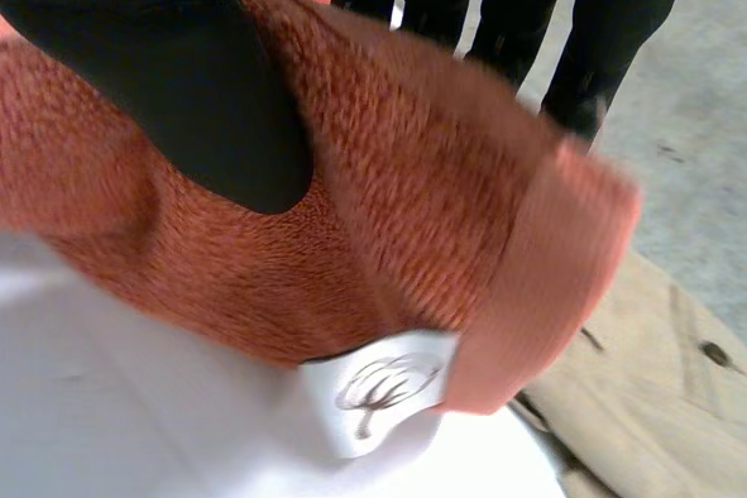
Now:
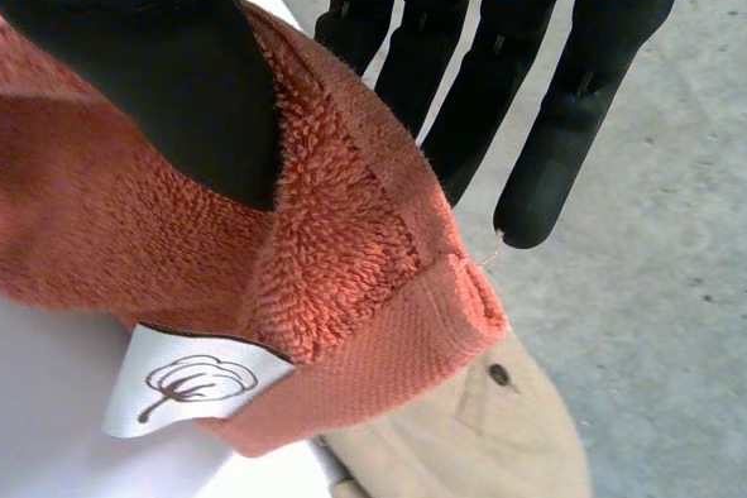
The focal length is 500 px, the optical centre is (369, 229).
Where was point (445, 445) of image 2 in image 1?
[687, 429]
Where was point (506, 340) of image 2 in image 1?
[708, 318]
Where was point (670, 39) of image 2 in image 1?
out of view
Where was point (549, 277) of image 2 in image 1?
[719, 255]
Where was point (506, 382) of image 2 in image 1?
[726, 362]
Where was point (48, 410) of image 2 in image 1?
[291, 386]
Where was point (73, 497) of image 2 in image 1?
[328, 476]
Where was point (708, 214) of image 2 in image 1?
out of view
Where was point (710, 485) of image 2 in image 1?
out of view
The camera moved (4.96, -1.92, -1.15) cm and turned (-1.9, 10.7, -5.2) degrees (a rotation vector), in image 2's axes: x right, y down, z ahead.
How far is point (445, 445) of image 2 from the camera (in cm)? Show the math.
Same point in image 1: (687, 429)
Lens distortion: small
With the camera's turn undone = (687, 429) rotated by (1.9, -10.7, 5.2) degrees = (550, 415)
Parallax in x = 550 - 445 = 105 px
Pixels from centre = 550 - 369 = 181 px
Depth = (focal length * move right - pixels from centre * move ahead) / parallax = (500 * 4.96 - 181 * (-1.15)) / 105 = (2480 - (-208.15)) / 105 = 2688.15 / 105 = 25.6 cm
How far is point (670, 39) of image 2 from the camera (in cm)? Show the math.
Same point in image 1: out of view, so can't triangulate
Depth ~ 49.1 cm
